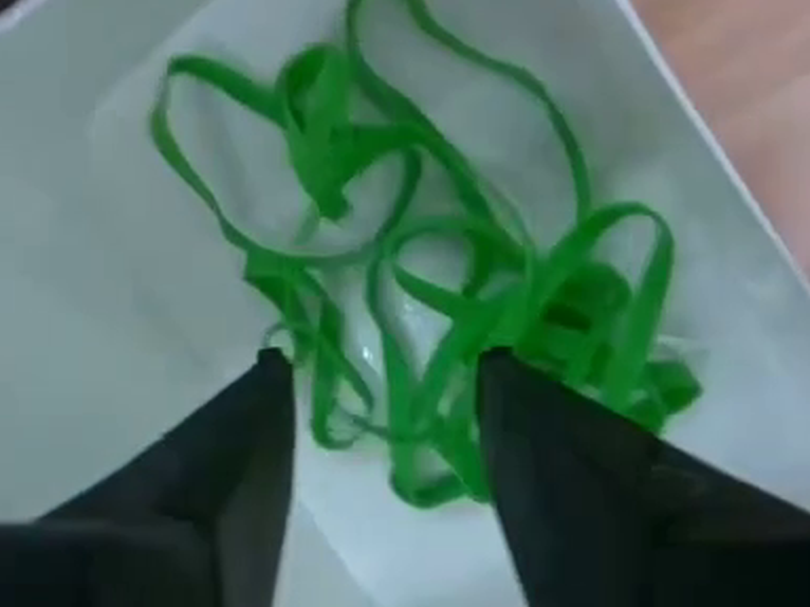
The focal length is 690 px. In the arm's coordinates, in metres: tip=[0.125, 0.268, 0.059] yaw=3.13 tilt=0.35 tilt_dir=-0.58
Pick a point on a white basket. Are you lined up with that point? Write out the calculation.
White basket: at (11, 254)
Spot straight below the gripper: (434, 311)
Offset right in the picture ≈ -0.094 m
Offset up in the picture ≈ 0.013 m
Picture right, in the arm's axes = (cos(yaw), sin(yaw)) = (cos(3.13), sin(3.13)) = (-1.000, 0.012)
Picture up, in the arm's axes = (-sin(yaw), cos(yaw)) = (-0.012, -1.000)
Move = offset right × picture right + offset up × picture up = -0.094 × (-1.000, 0.012) + 0.013 × (-0.012, -1.000) = (0.094, -0.014) m
New position = tip + move = (0.125, 0.268) + (0.094, -0.014) = (0.219, 0.254) m
Distance to move = √(0.094² + (-0.014)²) = 0.095 m
Lined up (within 0.02 m)? 0.095 ≥ 0.02, so no
